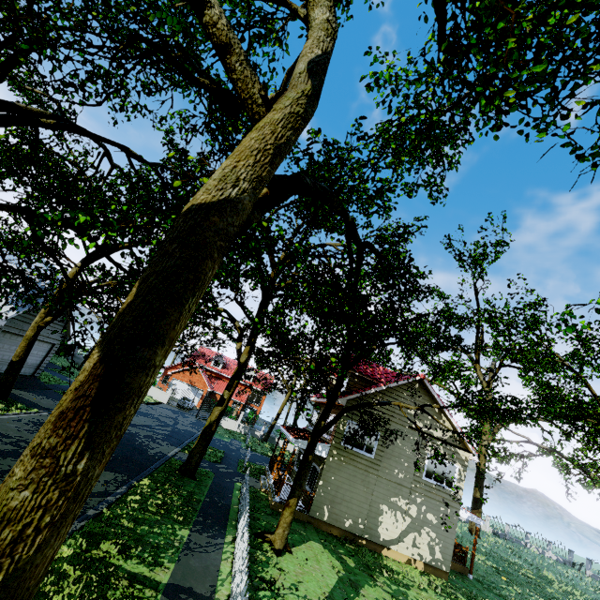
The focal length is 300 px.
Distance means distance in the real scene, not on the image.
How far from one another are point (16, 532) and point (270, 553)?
11.4 meters

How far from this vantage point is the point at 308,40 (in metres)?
4.67

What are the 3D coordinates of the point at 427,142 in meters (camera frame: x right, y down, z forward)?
(4.27, -5.27, 10.02)

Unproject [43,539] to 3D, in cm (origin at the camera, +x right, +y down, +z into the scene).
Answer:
(-192, 179, 225)

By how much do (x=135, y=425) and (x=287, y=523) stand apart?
15167 mm

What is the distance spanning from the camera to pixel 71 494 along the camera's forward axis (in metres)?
2.36

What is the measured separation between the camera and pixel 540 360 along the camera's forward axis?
32469mm

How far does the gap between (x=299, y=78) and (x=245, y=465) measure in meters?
22.3

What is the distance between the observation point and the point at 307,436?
18.6m

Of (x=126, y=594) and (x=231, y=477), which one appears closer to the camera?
(x=126, y=594)

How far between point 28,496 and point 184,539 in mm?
9754

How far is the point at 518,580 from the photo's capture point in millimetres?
21297

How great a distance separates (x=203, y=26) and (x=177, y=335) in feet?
14.3

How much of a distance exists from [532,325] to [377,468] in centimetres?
1584

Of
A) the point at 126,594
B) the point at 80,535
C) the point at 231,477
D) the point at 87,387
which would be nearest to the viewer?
the point at 87,387

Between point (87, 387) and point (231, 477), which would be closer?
point (87, 387)

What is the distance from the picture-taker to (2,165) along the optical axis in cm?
1259

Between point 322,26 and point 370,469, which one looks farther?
point 370,469

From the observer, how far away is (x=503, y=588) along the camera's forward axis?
18.5 m

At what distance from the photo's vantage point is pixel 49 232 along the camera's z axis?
656 cm

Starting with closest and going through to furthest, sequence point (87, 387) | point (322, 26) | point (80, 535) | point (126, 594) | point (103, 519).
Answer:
point (87, 387)
point (322, 26)
point (126, 594)
point (80, 535)
point (103, 519)

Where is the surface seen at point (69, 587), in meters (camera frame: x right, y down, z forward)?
(-4.76, 5.95, 6.21)

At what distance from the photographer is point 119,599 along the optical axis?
6367 mm
